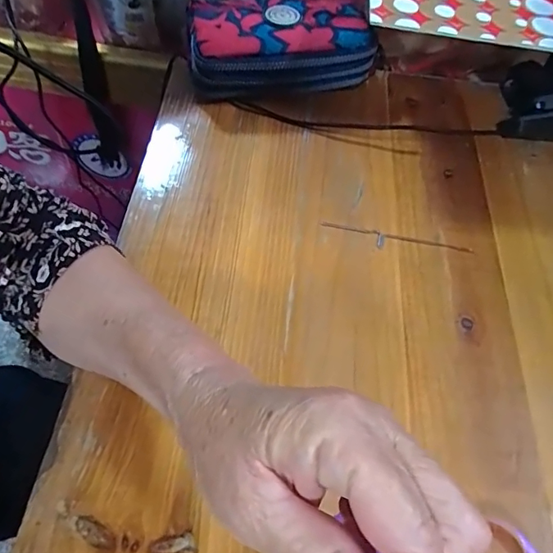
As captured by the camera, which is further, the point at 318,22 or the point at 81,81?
the point at 81,81

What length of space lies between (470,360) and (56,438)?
0.281 metres

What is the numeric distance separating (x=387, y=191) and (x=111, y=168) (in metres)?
0.458

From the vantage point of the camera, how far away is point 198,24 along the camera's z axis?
443 millimetres

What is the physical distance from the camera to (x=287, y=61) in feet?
1.439

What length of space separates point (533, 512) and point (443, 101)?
1.236ft

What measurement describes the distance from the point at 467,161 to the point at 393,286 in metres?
0.166

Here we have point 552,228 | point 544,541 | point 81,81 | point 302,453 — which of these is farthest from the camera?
point 81,81

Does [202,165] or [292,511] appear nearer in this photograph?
[292,511]

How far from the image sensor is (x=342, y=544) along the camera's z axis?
5.95 inches

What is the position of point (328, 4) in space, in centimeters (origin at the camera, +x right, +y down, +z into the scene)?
(5.3, -27.5, 47.7)

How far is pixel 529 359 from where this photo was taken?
34.4 centimetres

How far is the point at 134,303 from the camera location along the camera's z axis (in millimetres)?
261

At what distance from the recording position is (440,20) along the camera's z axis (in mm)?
385

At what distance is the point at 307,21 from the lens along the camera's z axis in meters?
0.455

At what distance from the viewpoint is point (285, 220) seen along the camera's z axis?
38.8cm

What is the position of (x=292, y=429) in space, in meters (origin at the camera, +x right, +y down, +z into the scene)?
(0.005, 0.051, 0.158)

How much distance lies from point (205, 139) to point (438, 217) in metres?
0.222

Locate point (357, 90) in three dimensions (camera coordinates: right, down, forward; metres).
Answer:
(0.083, -0.190, 0.484)

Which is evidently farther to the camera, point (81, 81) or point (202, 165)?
point (81, 81)

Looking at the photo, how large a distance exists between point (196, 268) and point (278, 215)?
0.083m

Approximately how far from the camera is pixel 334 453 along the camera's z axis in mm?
150

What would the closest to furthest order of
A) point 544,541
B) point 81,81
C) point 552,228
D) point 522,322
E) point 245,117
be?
point 544,541 < point 522,322 < point 552,228 < point 245,117 < point 81,81
